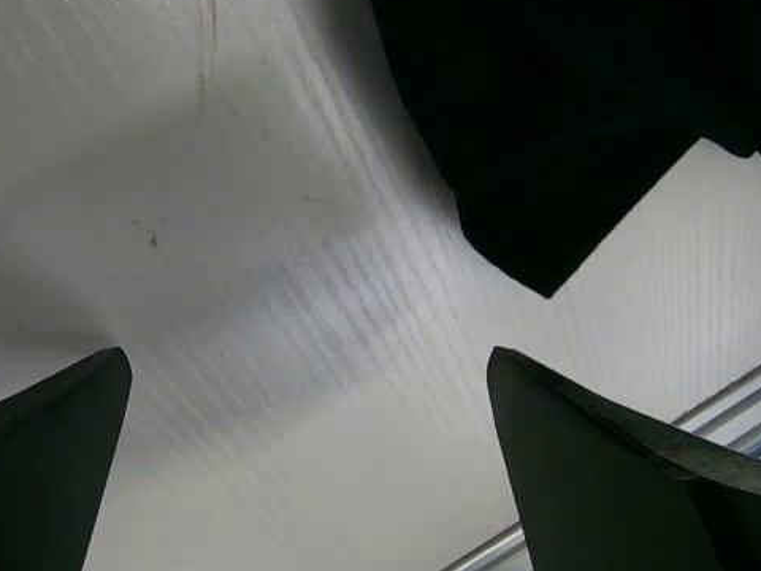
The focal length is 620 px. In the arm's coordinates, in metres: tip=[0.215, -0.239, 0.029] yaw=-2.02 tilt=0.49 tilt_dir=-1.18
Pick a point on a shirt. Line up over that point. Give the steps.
Shirt: pixel (563, 75)
Going straight down, the gripper lands at: (280, 316)
Error right in the image ≈ 0.064 m
Error up in the image ≈ 0.061 m
Image right, in the arm's axes = (cos(yaw), sin(yaw)) = (cos(-2.02), sin(-2.02)) = (-0.434, -0.901)
Image up, in the arm's axes = (-sin(yaw), cos(yaw)) = (0.901, -0.434)
Move = error right × image right + error up × image up = 0.064 × (-0.434, -0.901) + 0.061 × (0.901, -0.434) = (0.027, -0.084) m
Target = tip + move = (0.215, -0.239) + (0.027, -0.084) = (0.242, -0.323) m
Length of the move = √(0.027² + (-0.084)²) = 0.088 m
Lined up before moving (within 0.02 m)? 0.088 ≥ 0.02, so no
